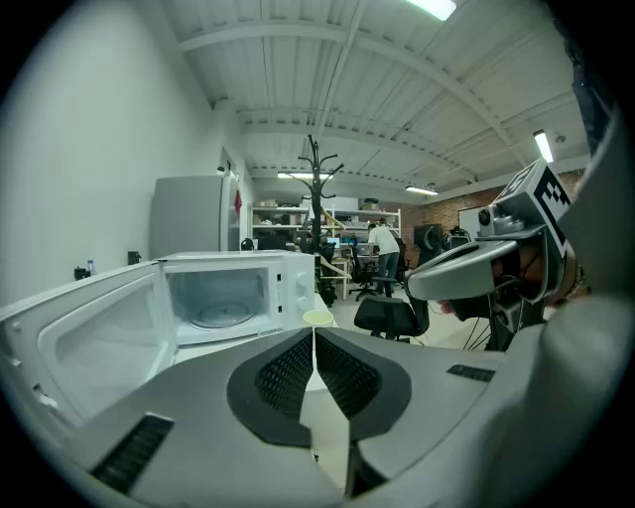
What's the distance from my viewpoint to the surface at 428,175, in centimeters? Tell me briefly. I'd say 323 cm.
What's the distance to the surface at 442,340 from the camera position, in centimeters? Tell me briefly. Approximately 126 cm.
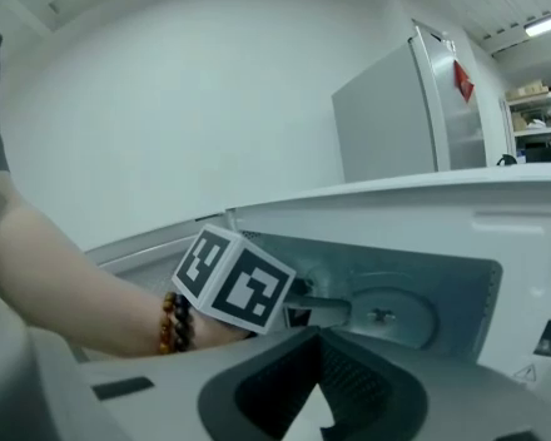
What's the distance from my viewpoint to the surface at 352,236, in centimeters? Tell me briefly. I'd say 10 cm.
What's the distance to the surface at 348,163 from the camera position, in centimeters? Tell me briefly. Approximately 88 cm.
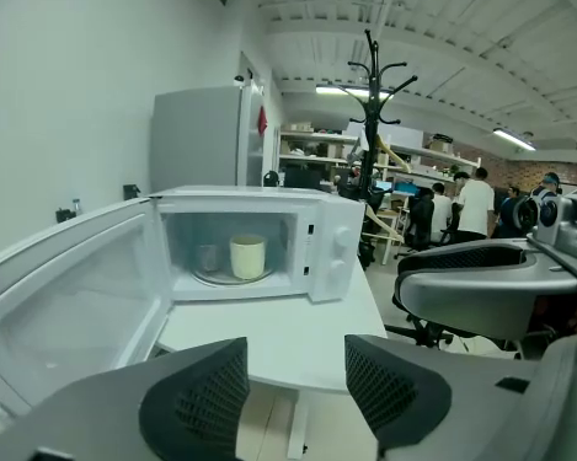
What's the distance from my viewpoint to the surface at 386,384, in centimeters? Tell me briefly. I'd say 6 cm.
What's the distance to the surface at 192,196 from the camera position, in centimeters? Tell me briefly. Approximately 33 cm.
